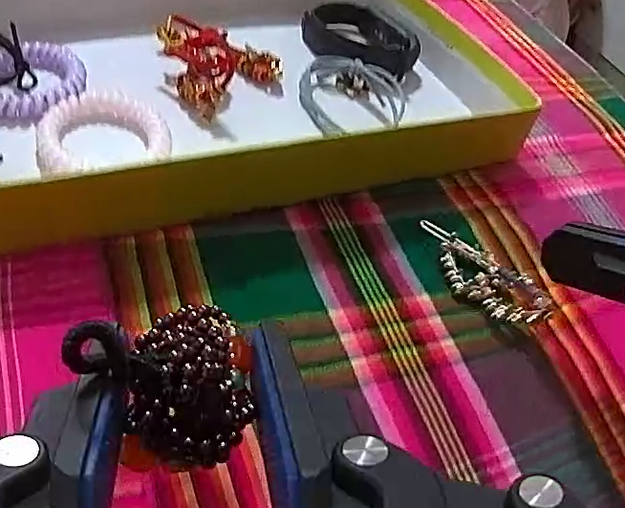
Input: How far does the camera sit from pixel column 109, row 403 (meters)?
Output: 0.093 m
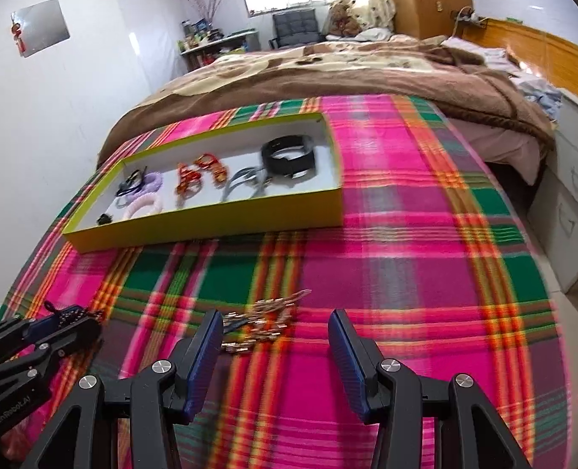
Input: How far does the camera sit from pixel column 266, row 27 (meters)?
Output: 2.150 m
